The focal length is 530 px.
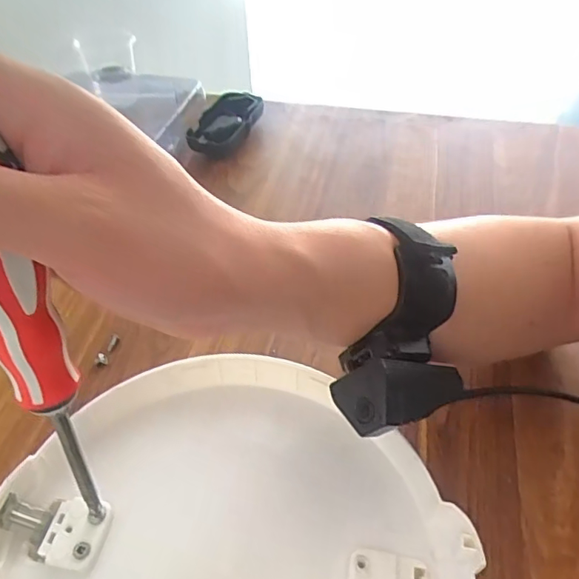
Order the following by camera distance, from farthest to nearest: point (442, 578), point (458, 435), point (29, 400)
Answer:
1. point (458, 435)
2. point (442, 578)
3. point (29, 400)

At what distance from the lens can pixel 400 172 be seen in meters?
0.53

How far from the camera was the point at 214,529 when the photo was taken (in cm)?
26.2

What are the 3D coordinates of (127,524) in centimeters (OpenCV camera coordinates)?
(-8.0, 11.6, 26.1)

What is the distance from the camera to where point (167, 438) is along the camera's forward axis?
0.30m

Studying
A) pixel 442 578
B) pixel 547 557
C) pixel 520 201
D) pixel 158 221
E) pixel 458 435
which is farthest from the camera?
pixel 520 201

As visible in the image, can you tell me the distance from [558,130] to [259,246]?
0.52 meters

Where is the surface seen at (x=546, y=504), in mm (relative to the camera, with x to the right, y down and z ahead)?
(145, 121, 298)

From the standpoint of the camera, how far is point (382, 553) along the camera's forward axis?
0.816 feet

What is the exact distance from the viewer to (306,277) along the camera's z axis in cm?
20.7

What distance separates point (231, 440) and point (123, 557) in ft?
0.26

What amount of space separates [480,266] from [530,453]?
0.12 metres

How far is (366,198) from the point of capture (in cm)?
50.3

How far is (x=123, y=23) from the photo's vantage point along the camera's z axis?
93.0cm

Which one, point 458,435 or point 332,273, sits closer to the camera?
point 332,273

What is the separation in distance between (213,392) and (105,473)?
7.4 cm

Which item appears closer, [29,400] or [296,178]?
[29,400]

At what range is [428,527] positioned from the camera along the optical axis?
25.9 cm

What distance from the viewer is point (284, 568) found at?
253 millimetres

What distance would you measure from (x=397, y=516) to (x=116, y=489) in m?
0.14

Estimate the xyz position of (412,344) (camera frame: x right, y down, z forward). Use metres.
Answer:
(0.061, 0.027, 0.264)

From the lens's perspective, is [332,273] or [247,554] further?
[247,554]

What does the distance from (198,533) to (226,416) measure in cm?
6.7
